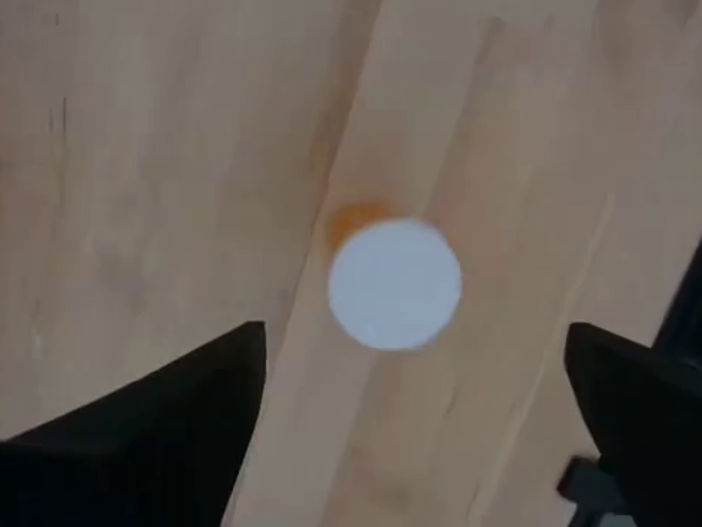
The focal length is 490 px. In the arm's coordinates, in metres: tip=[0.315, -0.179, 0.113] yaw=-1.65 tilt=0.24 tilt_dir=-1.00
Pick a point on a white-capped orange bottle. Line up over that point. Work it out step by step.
White-capped orange bottle: at (395, 282)
Where the gripper would land: (377, 287)
Error right in the image ≈ 0.006 m
Error up in the image ≈ 0.001 m
Image right, in the arm's axes = (cos(yaw), sin(yaw)) = (cos(-1.65), sin(-1.65)) = (-0.079, -0.997)
Image up, in the arm's axes = (-sin(yaw), cos(yaw)) = (0.997, -0.079)
Move = error right × image right + error up × image up = 0.006 × (-0.079, -0.997) + 0.001 × (0.997, -0.079) = (0.001, -0.006) m
Target = tip + move = (0.315, -0.179) + (0.001, -0.006) = (0.316, -0.185) m
Distance to move = √(0.001² + (-0.006)²) = 0.006 m
Already lined up (within 0.02 m)? 0.006 < 0.02, so yes
